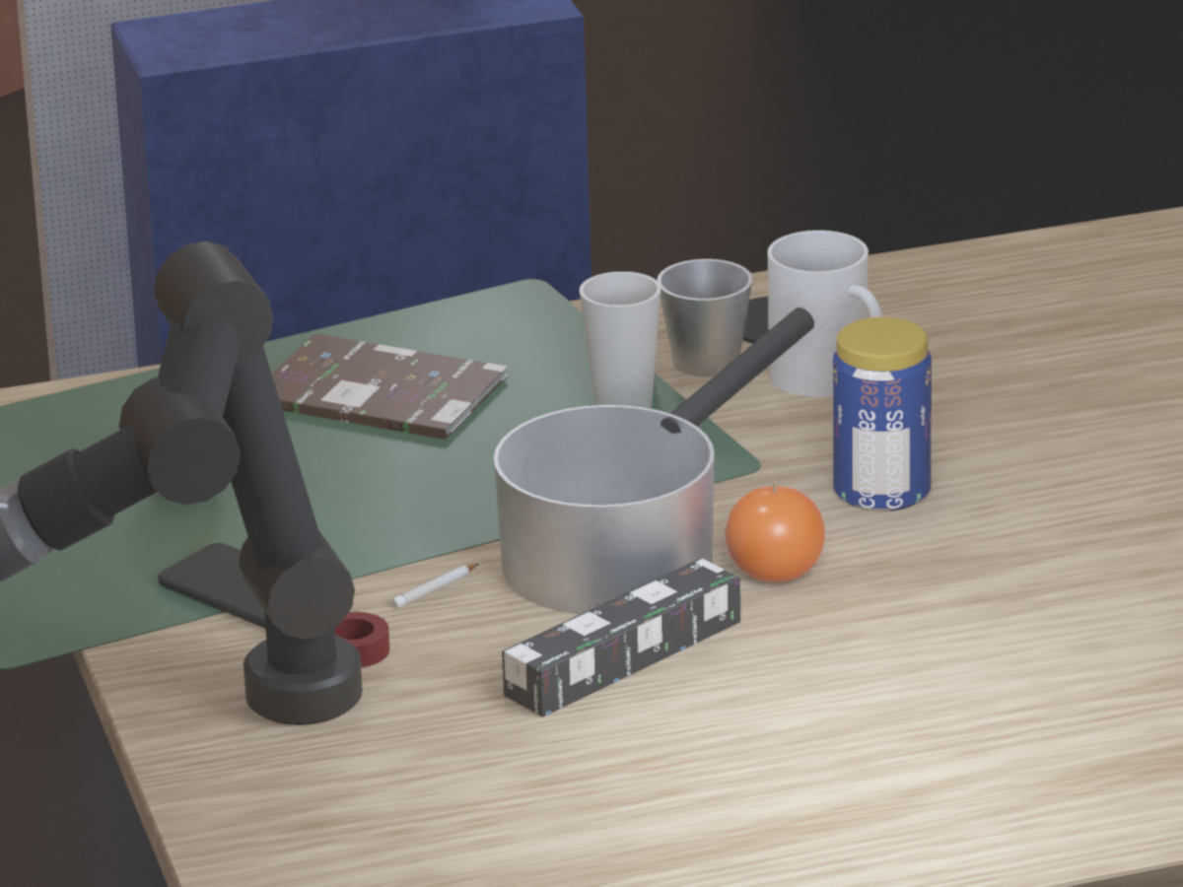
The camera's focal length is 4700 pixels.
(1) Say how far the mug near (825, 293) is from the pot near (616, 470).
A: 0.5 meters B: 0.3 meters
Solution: B
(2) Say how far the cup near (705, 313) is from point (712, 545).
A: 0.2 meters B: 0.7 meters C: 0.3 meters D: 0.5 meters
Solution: C
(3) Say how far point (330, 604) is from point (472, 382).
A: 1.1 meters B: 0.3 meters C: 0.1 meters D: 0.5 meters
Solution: D
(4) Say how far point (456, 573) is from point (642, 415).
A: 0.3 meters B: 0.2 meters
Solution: B
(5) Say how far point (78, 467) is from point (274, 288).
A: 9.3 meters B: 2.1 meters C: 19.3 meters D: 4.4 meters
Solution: B
